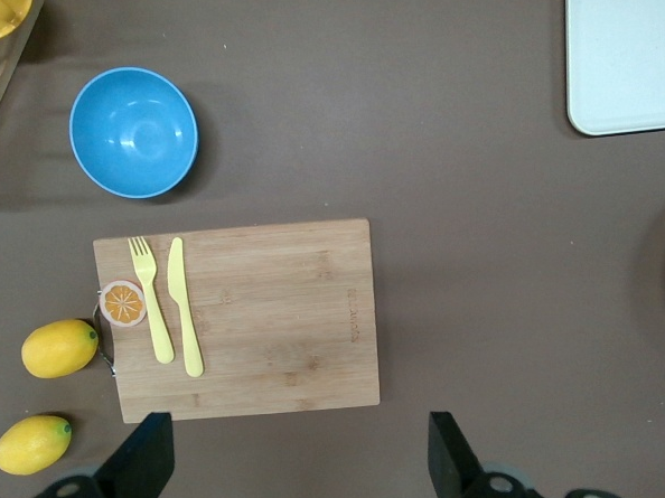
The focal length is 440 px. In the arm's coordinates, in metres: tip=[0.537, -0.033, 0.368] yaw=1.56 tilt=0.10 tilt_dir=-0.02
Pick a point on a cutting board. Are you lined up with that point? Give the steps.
Cutting board: at (282, 292)
Going straight down, the gripper lands at: (320, 253)
Error right in the picture: about -0.048 m
Error up in the picture: about -0.047 m
Picture right, in the arm's axes = (cos(yaw), sin(yaw)) = (cos(1.56), sin(1.56)) = (0.011, 1.000)
Picture up, in the arm's axes = (-sin(yaw), cos(yaw)) = (-1.000, 0.011)
Move = error right * picture right + error up * picture up = -0.048 * (0.011, 1.000) + (-0.047) * (-1.000, 0.011) = (0.046, -0.049) m
Goal = tip + move = (0.537, -0.033) + (0.046, -0.049) = (0.583, -0.082) m
Length of the move = sqrt(0.046^2 + (-0.049)^2) = 0.067 m
Lined up (within 0.02 m)? 0.067 >= 0.02, so no
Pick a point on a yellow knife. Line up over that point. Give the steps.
Yellow knife: at (175, 269)
Going straight down, the gripper lands at: (320, 253)
Error right in the picture: about -0.175 m
Error up in the picture: about -0.016 m
Picture right, in the arm's axes = (cos(yaw), sin(yaw)) = (cos(1.56), sin(1.56)) = (0.011, 1.000)
Picture up, in the arm's axes = (-sin(yaw), cos(yaw)) = (-1.000, 0.011)
Move = error right * picture right + error up * picture up = -0.175 * (0.011, 1.000) + (-0.016) * (-1.000, 0.011) = (0.014, -0.175) m
Goal = tip + move = (0.537, -0.033) + (0.014, -0.175) = (0.551, -0.208) m
Length of the move = sqrt(0.014^2 + (-0.175)^2) = 0.176 m
Lined up before the move (within 0.02 m)? 0.176 >= 0.02, so no
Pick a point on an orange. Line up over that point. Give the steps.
Orange: at (122, 308)
Going straight down, the gripper lands at: (320, 253)
Error right in the picture: about -0.242 m
Error up in the picture: about -0.063 m
Picture right, in the arm's axes = (cos(yaw), sin(yaw)) = (cos(1.56), sin(1.56)) = (0.011, 1.000)
Picture up, in the arm's axes = (-sin(yaw), cos(yaw)) = (-1.000, 0.011)
Move = error right * picture right + error up * picture up = -0.242 * (0.011, 1.000) + (-0.063) * (-1.000, 0.011) = (0.060, -0.243) m
Goal = tip + move = (0.537, -0.033) + (0.060, -0.243) = (0.597, -0.276) m
Length of the move = sqrt(0.060^2 + (-0.243)^2) = 0.250 m
Lined up before the move (within 0.02 m)? 0.250 >= 0.02, so no
